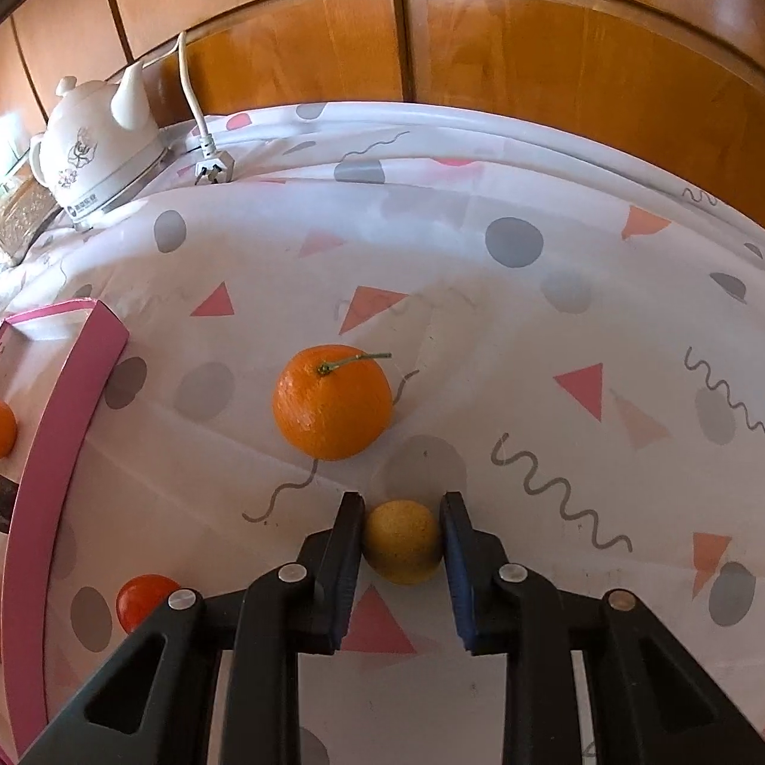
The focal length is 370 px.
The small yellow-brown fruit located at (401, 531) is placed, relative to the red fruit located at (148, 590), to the right in this shot.
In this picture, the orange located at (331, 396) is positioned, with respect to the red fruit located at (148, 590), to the right.
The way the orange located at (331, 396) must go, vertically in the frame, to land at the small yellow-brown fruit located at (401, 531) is down.
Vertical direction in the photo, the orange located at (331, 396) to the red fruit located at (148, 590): down.
